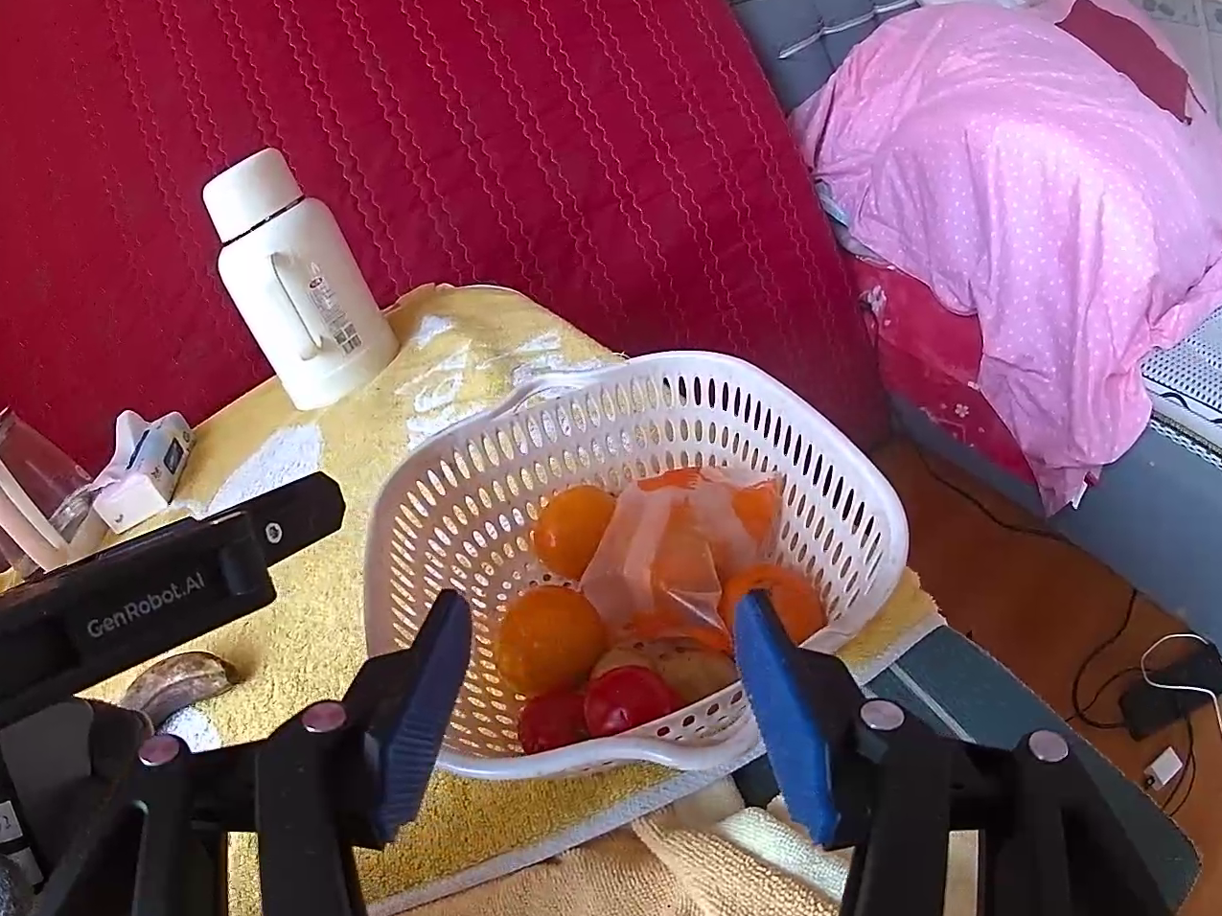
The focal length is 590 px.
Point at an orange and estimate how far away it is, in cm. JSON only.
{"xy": [553, 638], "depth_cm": 19.3}
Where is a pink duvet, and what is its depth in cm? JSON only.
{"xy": [979, 145], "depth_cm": 69.6}
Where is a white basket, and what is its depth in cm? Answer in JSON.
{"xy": [451, 516], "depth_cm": 25.0}
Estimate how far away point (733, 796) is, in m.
0.167
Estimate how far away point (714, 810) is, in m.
0.162
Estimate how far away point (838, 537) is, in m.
0.188
